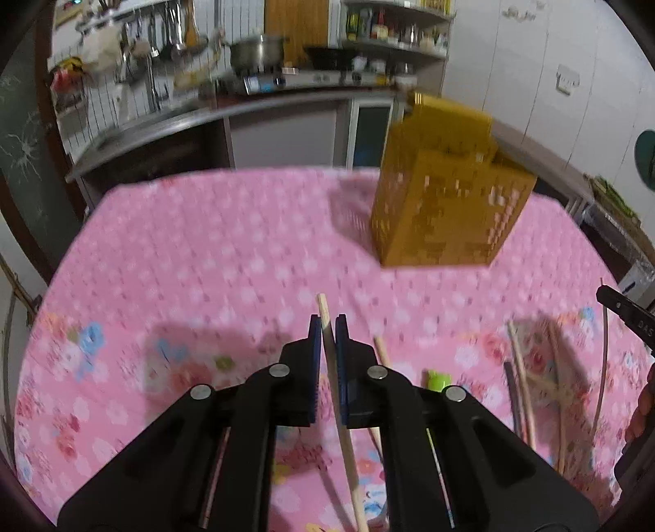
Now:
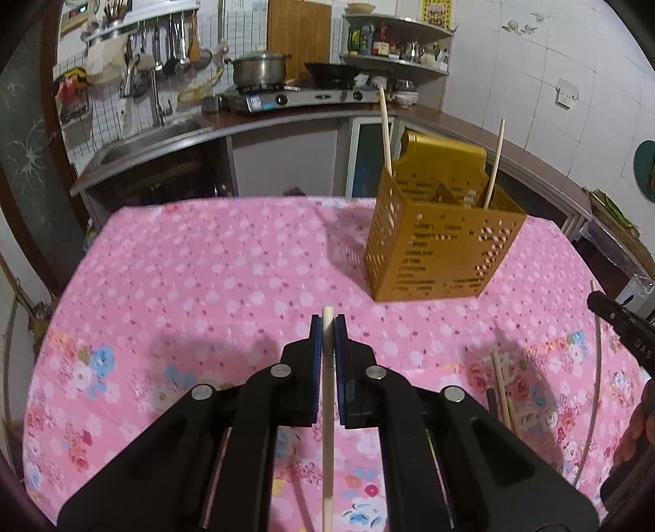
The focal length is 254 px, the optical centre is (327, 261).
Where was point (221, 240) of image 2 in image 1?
[219, 210]
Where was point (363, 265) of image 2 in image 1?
[369, 231]
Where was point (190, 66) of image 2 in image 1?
[186, 51]
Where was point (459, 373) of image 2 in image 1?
[475, 344]
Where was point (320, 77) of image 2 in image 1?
[318, 60]
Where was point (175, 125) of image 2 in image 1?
[172, 111]
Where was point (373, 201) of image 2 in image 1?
[377, 169]
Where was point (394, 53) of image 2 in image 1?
[393, 37]
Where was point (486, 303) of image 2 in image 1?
[497, 273]
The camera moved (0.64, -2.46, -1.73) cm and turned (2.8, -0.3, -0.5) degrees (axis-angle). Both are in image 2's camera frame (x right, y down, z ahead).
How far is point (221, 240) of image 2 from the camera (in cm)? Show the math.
Match in image 1: (219, 210)
Lens distortion: too large to triangulate
Estimated depth ≈ 32.9 cm
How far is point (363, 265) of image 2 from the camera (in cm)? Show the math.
Match in image 1: (369, 231)
Lens distortion: small
Without the rotation = (369, 231) rotated by (-2.8, 0.3, 0.5) degrees = (370, 244)
Shift in y = 244 - 265 = -21 px
Pixels from centre = 244 - 261 = -17 px
Depth = (focal length × move down - pixels from centre × move ahead) / shift = (254 × (-2.46) - (-17) × (-1.73)) / (-21) = (-624.84 - 29.41) / (-21) = -654.25 / (-21) = 31.2 cm
